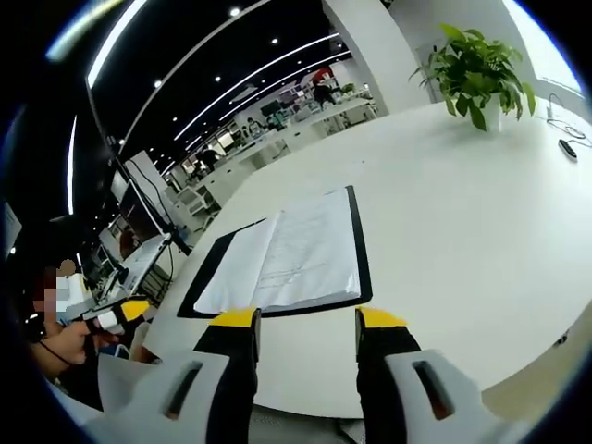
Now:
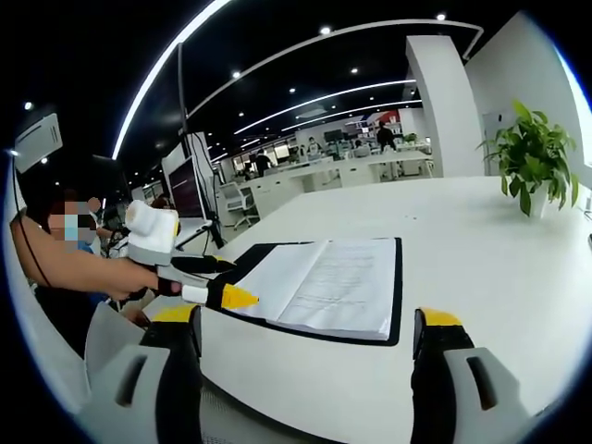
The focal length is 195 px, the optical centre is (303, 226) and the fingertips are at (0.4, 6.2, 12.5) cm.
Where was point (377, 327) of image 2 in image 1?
[344, 286]
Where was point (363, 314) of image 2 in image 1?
[328, 275]
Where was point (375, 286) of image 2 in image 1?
[333, 242]
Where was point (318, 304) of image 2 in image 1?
[282, 279]
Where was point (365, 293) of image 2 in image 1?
[325, 253]
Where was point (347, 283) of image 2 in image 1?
[305, 248]
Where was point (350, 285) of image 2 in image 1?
[308, 249]
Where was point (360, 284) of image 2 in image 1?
[318, 245]
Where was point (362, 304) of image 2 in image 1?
[324, 266]
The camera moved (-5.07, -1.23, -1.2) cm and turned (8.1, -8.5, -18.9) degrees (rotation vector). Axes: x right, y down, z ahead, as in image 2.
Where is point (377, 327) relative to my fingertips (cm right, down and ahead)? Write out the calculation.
Same point in image 1: (344, 286)
Lens distortion: too large to triangulate
Depth by eye ≈ 23.5 cm
Right of the camera ≈ 10.4 cm
Down from the camera ≈ 14.3 cm
Offset = (right, down, depth) - fingertips = (10.4, 14.3, 23.5) - (0.4, 6.2, 12.5) = (10.0, 8.1, 11.0) cm
Is that point where the fingertips would close? no
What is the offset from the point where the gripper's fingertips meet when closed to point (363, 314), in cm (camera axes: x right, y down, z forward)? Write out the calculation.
Same point in image 1: (328, 275)
Lens distortion: too large to triangulate
Depth by eye ≈ 27.0 cm
Right of the camera ≈ 9.3 cm
Down from the camera ≈ 13.6 cm
Offset = (right, down, depth) - fingertips = (9.3, 13.6, 27.0) - (0.4, 6.2, 12.5) = (8.9, 7.4, 14.5) cm
Is that point where the fingertips would close? no
